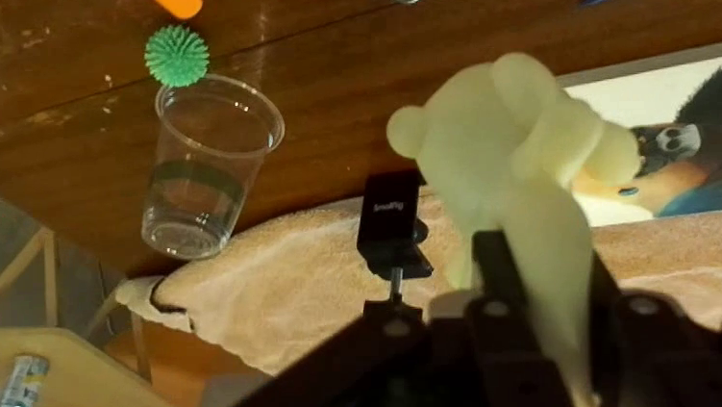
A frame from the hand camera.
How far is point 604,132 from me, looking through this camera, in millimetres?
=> Around 168 millimetres
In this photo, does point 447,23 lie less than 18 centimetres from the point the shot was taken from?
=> No
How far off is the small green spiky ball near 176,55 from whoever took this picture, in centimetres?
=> Around 44.6 centimetres
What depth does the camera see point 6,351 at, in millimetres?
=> Around 1372 millimetres
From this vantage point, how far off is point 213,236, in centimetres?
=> Around 47.7 centimetres
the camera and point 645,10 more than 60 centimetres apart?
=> No
